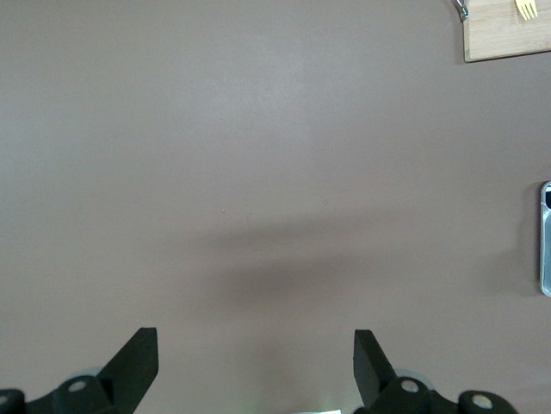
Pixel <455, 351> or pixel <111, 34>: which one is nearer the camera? pixel <111, 34>
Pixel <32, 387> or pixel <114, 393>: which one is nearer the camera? pixel <114, 393>
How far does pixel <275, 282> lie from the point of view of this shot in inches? roughly 23.1 inches
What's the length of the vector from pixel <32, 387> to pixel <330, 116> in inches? roughly 29.4 inches
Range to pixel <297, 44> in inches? roughly 20.2 inches
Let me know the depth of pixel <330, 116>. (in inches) roughly 21.0 inches
